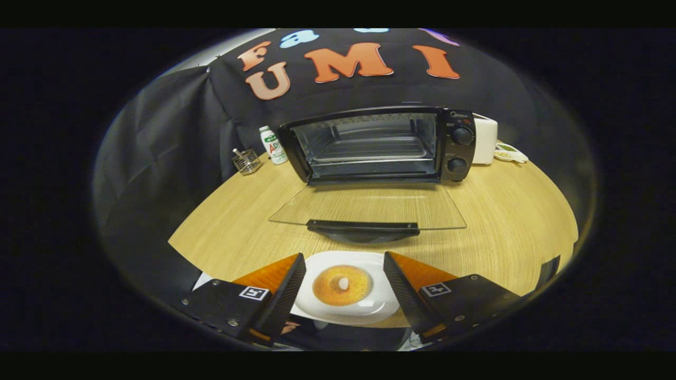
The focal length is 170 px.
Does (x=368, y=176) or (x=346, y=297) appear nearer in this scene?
(x=346, y=297)

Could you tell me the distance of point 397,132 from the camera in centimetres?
44.1

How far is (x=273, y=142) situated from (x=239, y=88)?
0.576 meters

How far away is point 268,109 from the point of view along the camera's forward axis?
0.784m

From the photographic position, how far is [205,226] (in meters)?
0.404

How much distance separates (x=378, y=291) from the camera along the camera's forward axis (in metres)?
0.175

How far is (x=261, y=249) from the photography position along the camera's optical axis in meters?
0.283

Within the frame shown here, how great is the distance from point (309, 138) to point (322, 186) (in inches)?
5.27

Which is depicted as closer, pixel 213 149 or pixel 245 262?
pixel 245 262

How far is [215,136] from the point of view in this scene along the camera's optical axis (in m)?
0.807

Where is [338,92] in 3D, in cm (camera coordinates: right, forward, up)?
(-1.9, 65.1, 54.5)

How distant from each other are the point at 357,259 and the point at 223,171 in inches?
44.10

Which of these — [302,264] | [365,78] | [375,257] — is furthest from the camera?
[365,78]

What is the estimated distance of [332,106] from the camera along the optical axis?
0.716m

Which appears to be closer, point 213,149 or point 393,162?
point 393,162

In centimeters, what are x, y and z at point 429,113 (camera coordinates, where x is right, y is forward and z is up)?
(13.8, 21.9, 15.2)

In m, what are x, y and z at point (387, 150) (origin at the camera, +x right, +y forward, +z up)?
(0.094, 0.342, 0.111)

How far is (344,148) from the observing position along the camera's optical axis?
16.13 inches

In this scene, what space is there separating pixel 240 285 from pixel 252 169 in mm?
729

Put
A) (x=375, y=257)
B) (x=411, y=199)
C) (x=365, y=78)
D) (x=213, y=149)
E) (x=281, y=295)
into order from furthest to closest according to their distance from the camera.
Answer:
1. (x=213, y=149)
2. (x=365, y=78)
3. (x=411, y=199)
4. (x=375, y=257)
5. (x=281, y=295)

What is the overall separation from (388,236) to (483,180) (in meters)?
0.281

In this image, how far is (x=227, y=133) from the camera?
86.4cm

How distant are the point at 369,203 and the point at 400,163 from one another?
10.4cm
